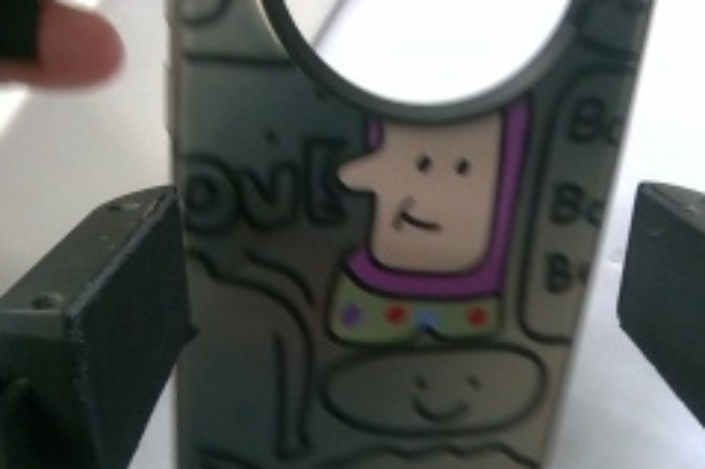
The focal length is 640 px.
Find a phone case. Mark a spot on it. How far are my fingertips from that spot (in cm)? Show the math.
Where the fingertips would meet: at (409, 275), depth ≈ 11.2 cm
Phone case: at (376, 364), depth ≈ 12.3 cm
Forward = object depth - fingertip depth = 12.3 - 11.2 = 1.1 cm
Right of the fingertips ≈ -0.6 cm
Down from the fingertips ≈ 1.8 cm
Straight-line distance = sqrt(forward^2 + right^2 + down^2) = sqrt(1.1^2 + (-0.6)^2 + 1.8^2) = 2.2 cm
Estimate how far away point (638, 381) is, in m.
0.16
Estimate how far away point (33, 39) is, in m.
0.11
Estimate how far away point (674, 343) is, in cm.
9.2
